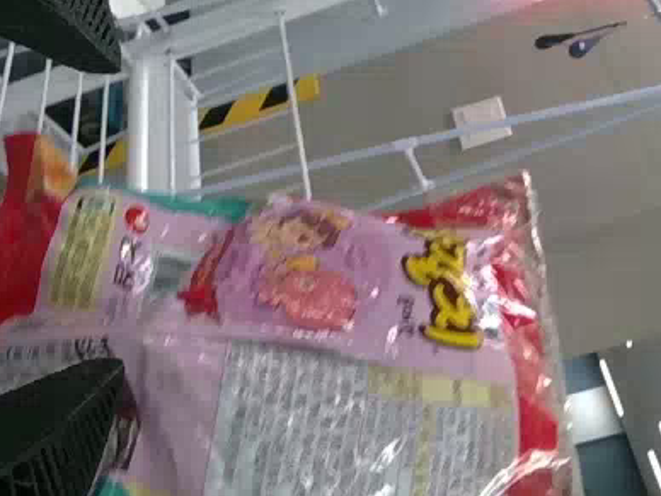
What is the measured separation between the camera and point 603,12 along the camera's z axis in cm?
157.1

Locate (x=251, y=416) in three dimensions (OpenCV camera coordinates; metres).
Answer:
(-0.023, 0.050, 0.205)

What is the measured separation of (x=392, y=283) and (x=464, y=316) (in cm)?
2.8

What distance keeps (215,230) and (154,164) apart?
0.583 ft

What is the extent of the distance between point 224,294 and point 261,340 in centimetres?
2.1

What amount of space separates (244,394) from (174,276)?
53mm

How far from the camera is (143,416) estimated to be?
214mm

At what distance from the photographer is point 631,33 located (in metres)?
1.515

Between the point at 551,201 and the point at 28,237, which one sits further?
the point at 551,201

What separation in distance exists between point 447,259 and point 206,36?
254 millimetres

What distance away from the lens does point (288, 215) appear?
0.256 meters

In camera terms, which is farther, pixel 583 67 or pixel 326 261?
pixel 583 67

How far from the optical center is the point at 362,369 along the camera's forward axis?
21.5cm

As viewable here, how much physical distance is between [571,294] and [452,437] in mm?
1473

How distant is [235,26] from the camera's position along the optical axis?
419mm

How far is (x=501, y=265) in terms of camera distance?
10.41 inches

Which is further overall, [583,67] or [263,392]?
[583,67]

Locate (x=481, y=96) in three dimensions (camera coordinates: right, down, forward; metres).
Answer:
(0.364, -0.368, 1.587)

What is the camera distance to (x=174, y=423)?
0.678ft

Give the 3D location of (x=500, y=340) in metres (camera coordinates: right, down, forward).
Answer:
(0.061, 0.033, 0.241)

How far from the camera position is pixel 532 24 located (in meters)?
1.637
